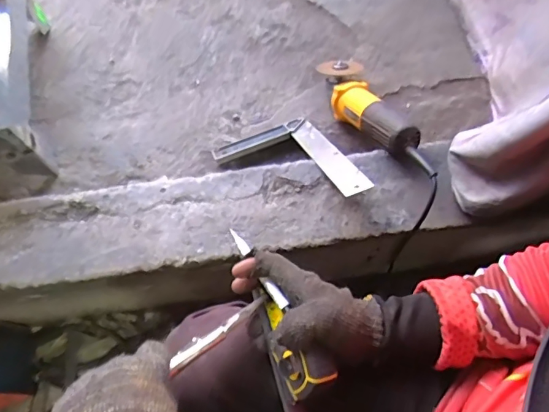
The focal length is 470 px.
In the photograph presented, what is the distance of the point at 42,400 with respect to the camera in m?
0.98

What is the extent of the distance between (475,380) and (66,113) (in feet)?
2.77

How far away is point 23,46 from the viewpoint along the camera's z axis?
0.90 meters

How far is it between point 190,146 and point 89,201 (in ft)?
0.74

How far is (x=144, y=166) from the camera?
874mm

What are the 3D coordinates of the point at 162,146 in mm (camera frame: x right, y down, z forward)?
(-211, -112, 890)

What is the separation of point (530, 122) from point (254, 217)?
0.40m

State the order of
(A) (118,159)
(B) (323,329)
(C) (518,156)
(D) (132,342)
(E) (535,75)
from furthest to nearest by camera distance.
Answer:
(D) (132,342) > (A) (118,159) > (E) (535,75) > (C) (518,156) > (B) (323,329)

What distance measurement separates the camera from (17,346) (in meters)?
0.94

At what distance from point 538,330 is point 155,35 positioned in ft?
2.89

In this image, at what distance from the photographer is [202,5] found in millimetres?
1001

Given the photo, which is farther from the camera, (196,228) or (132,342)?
(132,342)

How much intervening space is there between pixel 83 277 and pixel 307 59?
579 mm

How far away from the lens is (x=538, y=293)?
42.2cm

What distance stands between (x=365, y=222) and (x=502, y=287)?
0.937ft

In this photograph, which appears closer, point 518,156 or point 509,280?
point 509,280

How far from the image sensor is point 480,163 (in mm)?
588

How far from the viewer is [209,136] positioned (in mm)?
895

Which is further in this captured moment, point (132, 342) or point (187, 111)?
point (132, 342)

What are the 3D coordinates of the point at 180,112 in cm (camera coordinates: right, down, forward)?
(-18.2, -18.3, 91.8)

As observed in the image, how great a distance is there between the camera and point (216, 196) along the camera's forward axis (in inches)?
28.87

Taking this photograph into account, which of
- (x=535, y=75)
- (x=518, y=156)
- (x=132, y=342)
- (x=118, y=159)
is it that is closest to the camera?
(x=518, y=156)

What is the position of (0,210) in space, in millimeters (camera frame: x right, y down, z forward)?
(-429, 8, 749)
